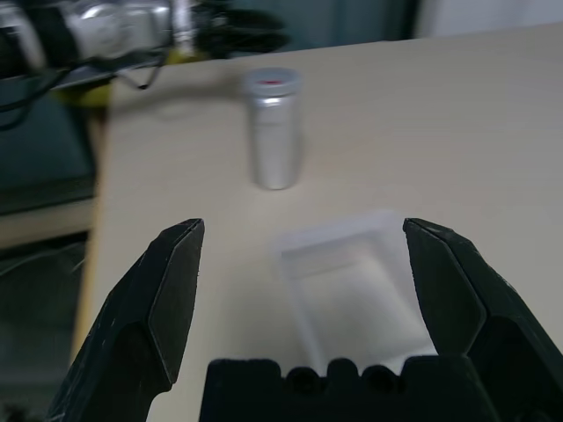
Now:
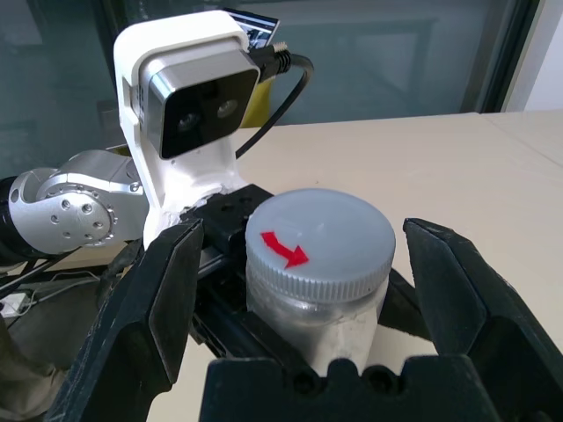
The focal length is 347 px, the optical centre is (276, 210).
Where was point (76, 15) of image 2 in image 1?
out of view
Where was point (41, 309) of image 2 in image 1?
out of view
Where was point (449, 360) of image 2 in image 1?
on the gripper
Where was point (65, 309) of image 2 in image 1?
[19, 285]
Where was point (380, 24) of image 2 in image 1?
out of view
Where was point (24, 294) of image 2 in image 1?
out of view
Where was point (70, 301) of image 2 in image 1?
[23, 277]
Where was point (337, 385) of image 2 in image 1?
on the gripper
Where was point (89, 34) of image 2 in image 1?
out of view
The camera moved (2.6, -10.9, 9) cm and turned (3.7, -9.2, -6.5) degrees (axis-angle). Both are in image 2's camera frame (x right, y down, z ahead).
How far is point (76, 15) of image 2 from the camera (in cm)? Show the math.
Match in image 1: out of view, so can't triangulate
Depth by eye ≈ 104.2 cm
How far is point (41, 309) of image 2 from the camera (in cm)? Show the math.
Match in image 1: out of view, so can't triangulate
Depth by eye ≈ 128.4 cm
